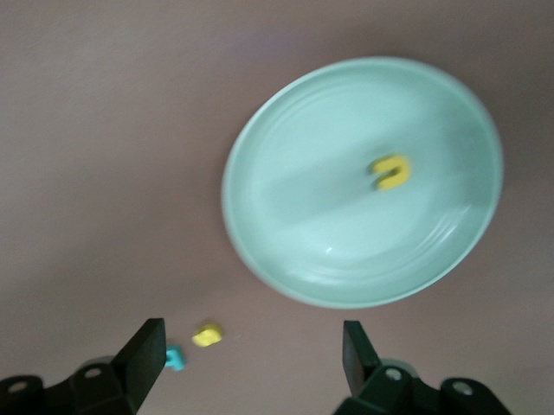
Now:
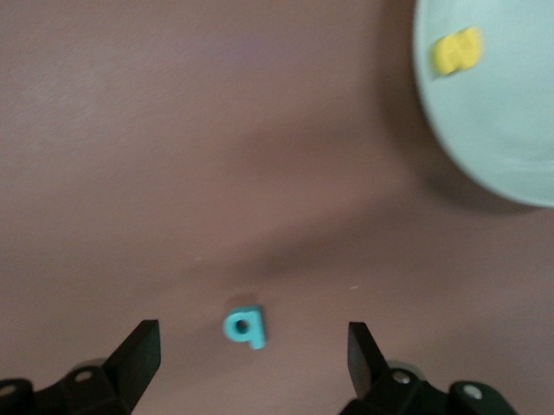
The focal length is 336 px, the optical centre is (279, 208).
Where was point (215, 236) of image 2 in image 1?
[141, 309]
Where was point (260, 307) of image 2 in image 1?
[179, 346]
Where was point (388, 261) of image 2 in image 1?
[257, 323]
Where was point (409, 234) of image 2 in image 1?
[268, 309]
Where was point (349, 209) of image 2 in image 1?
[224, 295]
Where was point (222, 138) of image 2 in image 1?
[132, 258]
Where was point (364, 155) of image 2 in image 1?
[227, 266]
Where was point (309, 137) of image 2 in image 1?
[188, 256]
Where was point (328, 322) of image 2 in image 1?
[225, 355]
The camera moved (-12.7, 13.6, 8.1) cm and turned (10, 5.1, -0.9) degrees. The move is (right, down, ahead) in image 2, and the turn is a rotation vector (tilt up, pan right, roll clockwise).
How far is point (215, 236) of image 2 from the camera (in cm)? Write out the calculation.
In image 1: (141, 309)
Lens distortion: small
Without the rotation = (141, 309) rotated by (-10, -5.1, 0.9) degrees = (90, 381)
Shift in y = 381 - 236 = 145 px
Pixels from centre = 381 - 208 = 173 px
Depth = (focal length × move down - pixels from centre × move ahead) / shift = (336 × 13.6 - 173 × 8.1) / 145 = (4569.6 - 1401.3) / 145 = 3168.3 / 145 = 21.9 cm
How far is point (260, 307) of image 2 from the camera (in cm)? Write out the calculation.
In image 1: (179, 346)
Lens distortion: small
Without the rotation = (179, 346) rotated by (-10, -5.1, 0.9) degrees = (131, 425)
Shift in x = 131 - 260 = -129 px
Pixels from centre = 131 - 279 = -148 px
Depth = (focal length × move right - pixels from centre × move ahead) / shift = (336 × (-12.7) - (-148) × 8.1) / (-129) = (-4267.2 - (-1198.8)) / (-129) = -3068.4 / (-129) = 23.8 cm
